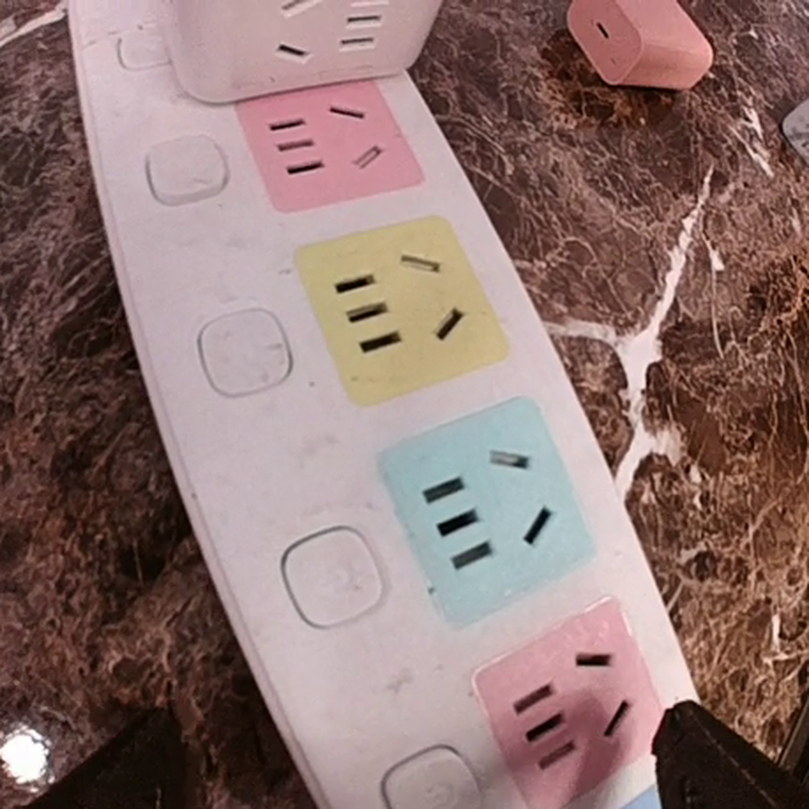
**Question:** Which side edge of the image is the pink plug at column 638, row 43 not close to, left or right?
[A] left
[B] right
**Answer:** [A] left

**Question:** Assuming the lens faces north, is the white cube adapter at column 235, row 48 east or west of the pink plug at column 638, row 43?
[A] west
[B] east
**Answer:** [A] west

